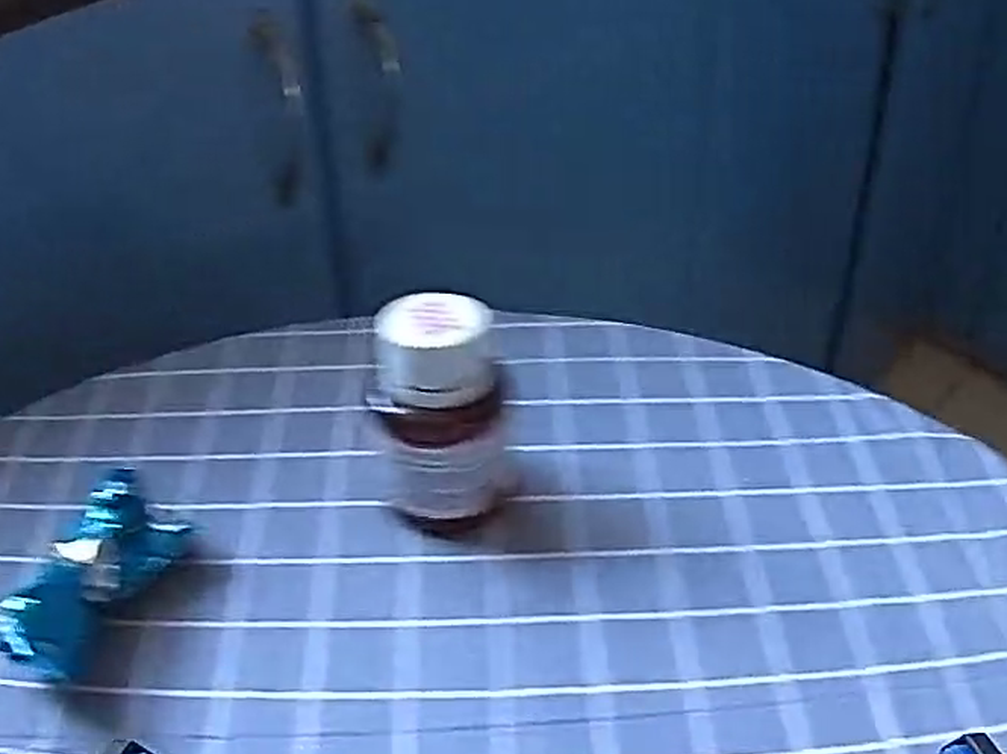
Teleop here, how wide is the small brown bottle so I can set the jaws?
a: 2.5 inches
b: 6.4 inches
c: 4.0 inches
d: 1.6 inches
d: 1.6 inches
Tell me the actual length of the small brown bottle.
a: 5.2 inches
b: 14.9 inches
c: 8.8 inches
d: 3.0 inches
d: 3.0 inches
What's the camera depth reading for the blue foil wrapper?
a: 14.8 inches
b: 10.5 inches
b: 10.5 inches
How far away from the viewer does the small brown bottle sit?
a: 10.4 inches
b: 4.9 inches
a: 10.4 inches
